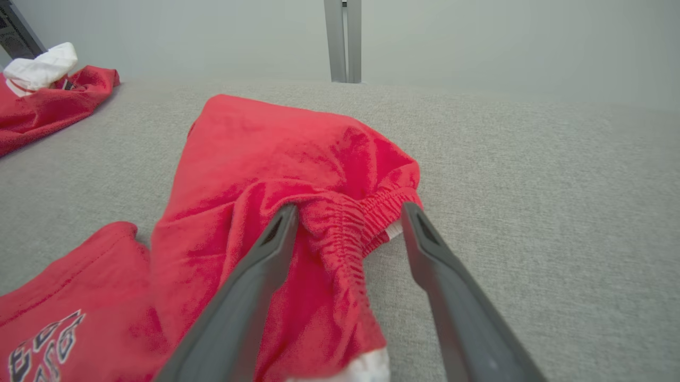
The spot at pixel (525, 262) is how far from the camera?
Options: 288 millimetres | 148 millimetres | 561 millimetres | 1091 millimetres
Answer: 148 millimetres
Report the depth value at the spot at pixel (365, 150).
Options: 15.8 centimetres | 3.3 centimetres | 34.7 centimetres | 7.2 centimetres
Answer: 15.8 centimetres
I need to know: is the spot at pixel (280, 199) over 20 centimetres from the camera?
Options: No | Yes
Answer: No
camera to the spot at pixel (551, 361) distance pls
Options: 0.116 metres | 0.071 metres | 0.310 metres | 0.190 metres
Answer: 0.116 metres
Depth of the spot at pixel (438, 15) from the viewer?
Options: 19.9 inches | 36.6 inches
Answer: 19.9 inches
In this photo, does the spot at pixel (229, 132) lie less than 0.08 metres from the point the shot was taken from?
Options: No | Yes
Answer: No
